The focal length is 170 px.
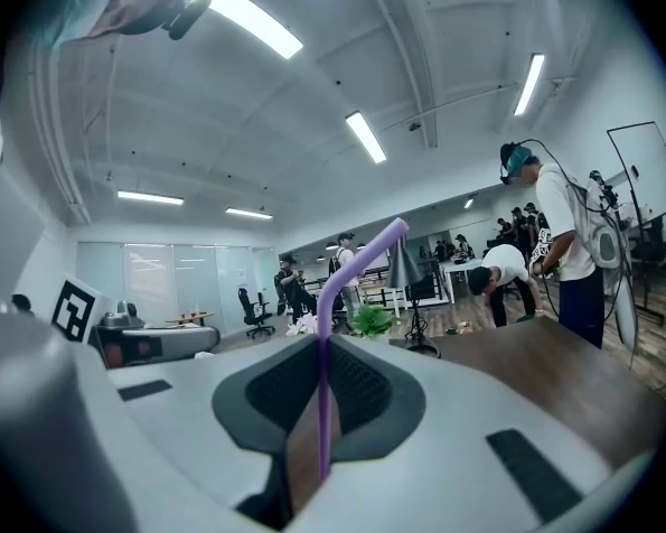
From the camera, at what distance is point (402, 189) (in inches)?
135.06

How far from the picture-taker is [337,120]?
91.93 inches

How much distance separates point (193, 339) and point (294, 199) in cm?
546.4

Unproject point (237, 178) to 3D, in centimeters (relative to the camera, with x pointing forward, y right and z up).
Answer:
(341.2, -227.6, 208.0)

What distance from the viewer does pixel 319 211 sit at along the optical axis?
460.7cm

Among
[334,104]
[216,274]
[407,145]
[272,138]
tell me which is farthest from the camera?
[216,274]

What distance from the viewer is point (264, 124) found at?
2181mm

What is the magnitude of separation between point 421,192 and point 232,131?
12.695 ft

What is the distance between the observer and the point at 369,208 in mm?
3872

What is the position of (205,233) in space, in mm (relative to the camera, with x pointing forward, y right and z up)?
(3746, -3342, 829)

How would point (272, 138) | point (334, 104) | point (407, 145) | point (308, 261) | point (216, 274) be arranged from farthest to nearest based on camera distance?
1. point (308, 261)
2. point (216, 274)
3. point (407, 145)
4. point (272, 138)
5. point (334, 104)

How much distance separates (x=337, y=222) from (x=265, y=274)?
2.783 meters

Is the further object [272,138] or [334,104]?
[272,138]

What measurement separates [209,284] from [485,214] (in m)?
7.931

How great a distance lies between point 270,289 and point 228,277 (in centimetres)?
137.5

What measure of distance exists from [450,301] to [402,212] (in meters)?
2.179

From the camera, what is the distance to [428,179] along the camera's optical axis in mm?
3113

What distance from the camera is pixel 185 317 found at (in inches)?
98.39

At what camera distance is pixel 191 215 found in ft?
11.412

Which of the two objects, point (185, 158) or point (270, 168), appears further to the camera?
point (270, 168)

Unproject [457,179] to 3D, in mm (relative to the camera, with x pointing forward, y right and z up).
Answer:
(2791, 2581, 1752)

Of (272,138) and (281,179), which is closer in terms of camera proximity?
(272,138)

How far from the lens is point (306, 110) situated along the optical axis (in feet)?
6.737
